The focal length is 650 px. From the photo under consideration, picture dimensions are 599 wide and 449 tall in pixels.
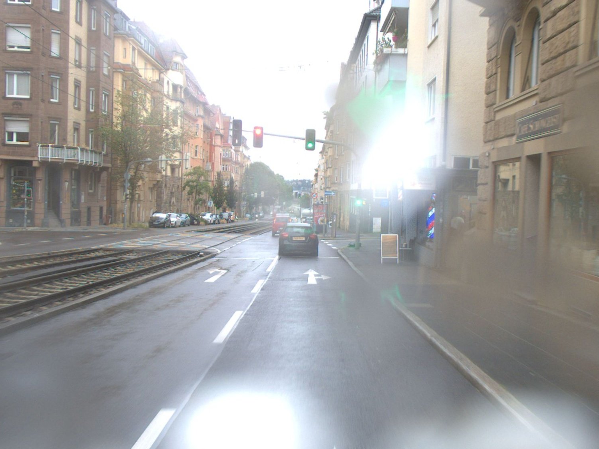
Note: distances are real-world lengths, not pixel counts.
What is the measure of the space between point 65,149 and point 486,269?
40.4m

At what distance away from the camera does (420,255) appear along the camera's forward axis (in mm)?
24848

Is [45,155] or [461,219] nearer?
[461,219]

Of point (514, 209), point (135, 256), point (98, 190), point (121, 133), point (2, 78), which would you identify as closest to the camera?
point (514, 209)

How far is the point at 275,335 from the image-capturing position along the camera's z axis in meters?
9.05

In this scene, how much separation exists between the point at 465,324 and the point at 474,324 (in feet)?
0.45

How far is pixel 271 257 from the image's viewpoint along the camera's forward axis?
27.6 m

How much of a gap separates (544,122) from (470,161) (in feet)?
44.8

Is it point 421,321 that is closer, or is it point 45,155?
point 421,321

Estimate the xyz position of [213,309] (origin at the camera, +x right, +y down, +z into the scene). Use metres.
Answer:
(-1.56, 1.47, 11.73)

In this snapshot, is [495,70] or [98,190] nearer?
[495,70]

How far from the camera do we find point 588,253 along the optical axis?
10.3 m

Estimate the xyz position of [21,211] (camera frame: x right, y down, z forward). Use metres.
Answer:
(-20.99, -0.95, 49.60)

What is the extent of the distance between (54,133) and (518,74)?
1905 inches

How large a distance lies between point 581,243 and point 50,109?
45685 mm

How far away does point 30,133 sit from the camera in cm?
4821

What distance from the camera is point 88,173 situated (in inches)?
2168

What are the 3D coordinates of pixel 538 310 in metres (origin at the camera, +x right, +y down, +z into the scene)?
(4.02, 1.39, 10.70)

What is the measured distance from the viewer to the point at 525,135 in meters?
13.0

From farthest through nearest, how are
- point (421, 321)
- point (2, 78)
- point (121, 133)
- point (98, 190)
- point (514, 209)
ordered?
point (98, 190) > point (121, 133) > point (2, 78) > point (514, 209) > point (421, 321)

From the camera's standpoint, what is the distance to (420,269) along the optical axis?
20852 mm

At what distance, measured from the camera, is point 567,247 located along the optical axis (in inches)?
444

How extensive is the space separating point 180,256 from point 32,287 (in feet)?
46.5
